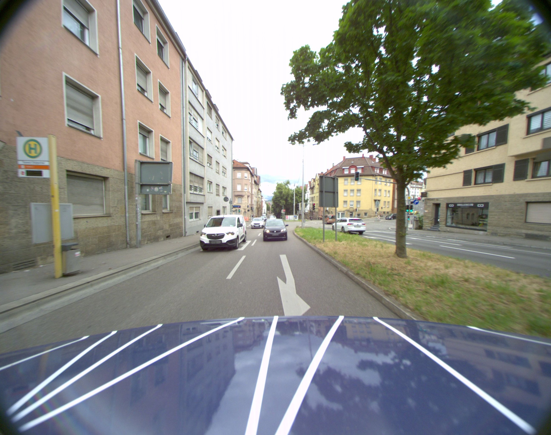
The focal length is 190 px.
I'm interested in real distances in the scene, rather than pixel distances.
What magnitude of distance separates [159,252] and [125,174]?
3.79m

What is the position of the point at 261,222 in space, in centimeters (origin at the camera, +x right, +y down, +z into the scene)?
(-219, 42, 2876)

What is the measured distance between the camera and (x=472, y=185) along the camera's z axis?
17.8m

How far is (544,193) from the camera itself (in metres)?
13.0

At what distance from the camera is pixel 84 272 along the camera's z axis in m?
5.62

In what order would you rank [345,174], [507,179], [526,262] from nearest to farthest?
[526,262] → [507,179] → [345,174]

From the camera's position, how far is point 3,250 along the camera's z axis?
475 cm

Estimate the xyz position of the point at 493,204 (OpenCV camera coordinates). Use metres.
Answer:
(17.96, -1.26, 16.05)

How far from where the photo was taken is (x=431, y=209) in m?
22.2

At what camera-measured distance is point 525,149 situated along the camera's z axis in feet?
44.8

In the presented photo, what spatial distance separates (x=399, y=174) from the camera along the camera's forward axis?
218 inches

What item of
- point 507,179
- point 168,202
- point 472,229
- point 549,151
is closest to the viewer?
point 549,151

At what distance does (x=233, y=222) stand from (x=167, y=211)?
488 cm

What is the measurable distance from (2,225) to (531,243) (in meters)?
24.4

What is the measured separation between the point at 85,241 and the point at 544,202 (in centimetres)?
2549

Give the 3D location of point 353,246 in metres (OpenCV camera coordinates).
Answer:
(3.61, 1.28, 9.09)

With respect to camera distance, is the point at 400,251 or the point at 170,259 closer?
the point at 400,251

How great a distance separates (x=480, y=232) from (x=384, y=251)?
52.9ft

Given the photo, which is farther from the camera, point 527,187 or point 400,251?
point 527,187

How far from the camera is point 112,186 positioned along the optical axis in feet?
26.2

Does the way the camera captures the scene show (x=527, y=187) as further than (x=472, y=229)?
No

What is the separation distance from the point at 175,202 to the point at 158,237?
9.33ft

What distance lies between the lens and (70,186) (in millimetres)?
6518
